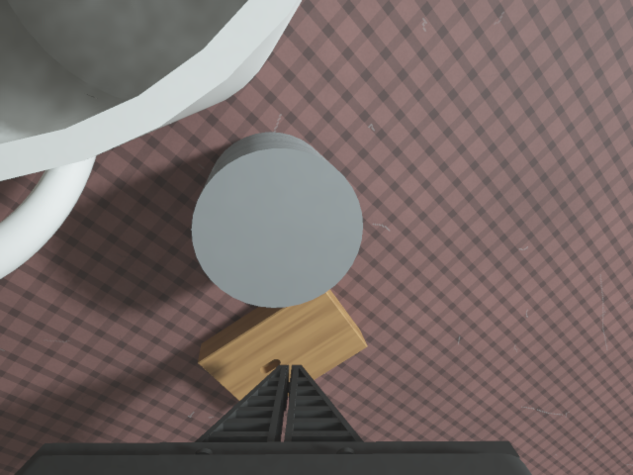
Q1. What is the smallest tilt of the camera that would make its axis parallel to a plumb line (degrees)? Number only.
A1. 25

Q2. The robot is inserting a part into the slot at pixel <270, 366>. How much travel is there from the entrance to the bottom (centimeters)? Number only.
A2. 0.4

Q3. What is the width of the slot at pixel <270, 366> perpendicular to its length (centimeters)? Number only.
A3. 0.4

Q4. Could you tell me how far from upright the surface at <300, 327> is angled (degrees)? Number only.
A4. 90

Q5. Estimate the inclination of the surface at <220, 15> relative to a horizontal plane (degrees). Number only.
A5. 0

